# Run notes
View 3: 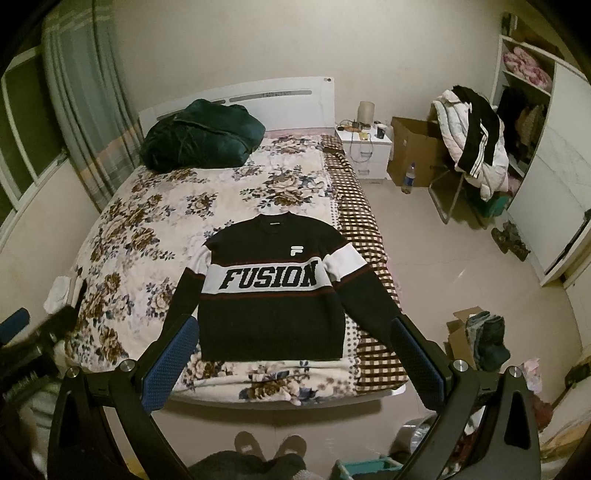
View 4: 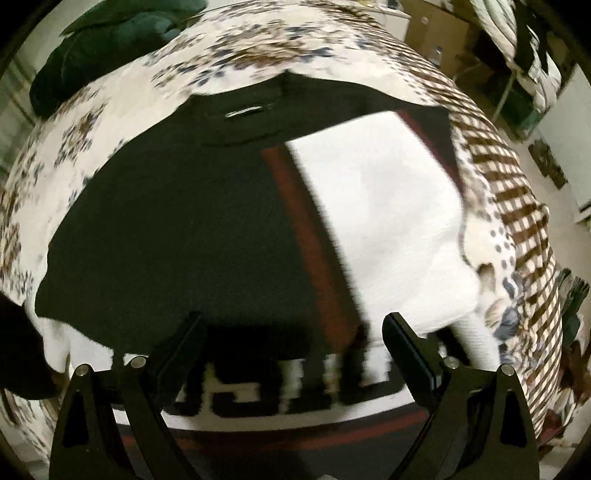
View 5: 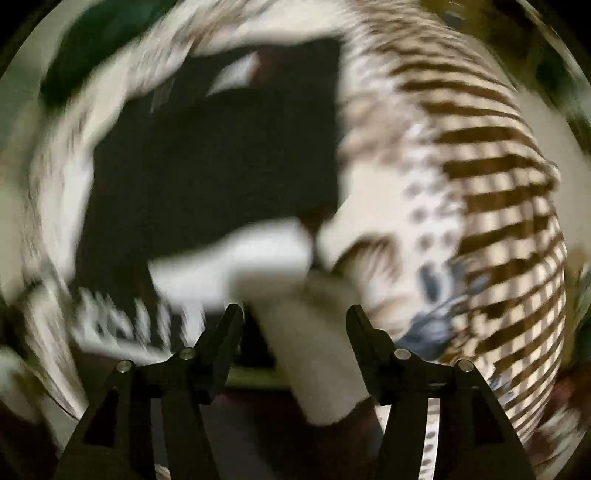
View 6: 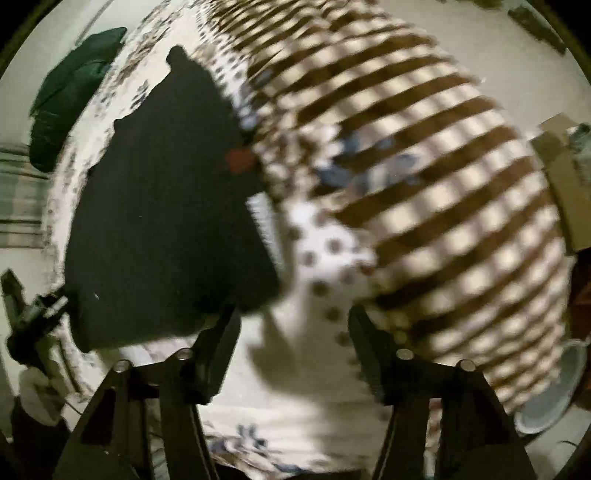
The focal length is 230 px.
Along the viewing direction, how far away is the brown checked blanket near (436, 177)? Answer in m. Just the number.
0.13
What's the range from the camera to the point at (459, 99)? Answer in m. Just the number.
0.11
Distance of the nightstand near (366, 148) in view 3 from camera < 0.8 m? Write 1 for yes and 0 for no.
0
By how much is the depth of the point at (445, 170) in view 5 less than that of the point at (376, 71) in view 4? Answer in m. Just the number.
0.15
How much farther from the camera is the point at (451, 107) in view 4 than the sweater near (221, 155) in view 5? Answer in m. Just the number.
0.08
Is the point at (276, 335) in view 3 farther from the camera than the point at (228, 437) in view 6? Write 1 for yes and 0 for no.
1
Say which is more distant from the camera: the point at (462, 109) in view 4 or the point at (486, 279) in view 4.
point at (462, 109) in view 4
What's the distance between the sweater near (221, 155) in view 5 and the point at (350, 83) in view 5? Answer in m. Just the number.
0.14
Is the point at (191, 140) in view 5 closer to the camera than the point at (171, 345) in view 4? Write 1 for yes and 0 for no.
0
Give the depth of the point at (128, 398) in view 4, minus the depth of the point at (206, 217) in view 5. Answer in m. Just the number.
-0.15
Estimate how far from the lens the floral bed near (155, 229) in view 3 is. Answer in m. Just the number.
1.02
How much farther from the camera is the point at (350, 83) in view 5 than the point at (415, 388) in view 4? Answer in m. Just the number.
0.10
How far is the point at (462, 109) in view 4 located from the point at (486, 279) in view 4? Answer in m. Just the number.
0.32
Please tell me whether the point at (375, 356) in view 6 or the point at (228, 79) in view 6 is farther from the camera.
point at (228, 79) in view 6
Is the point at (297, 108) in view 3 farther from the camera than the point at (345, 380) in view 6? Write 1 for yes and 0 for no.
1
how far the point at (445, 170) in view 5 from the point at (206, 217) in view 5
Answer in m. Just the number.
0.21
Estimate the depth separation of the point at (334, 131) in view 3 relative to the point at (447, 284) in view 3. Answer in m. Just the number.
0.40
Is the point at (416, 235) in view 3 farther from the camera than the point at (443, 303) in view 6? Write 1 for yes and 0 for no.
1
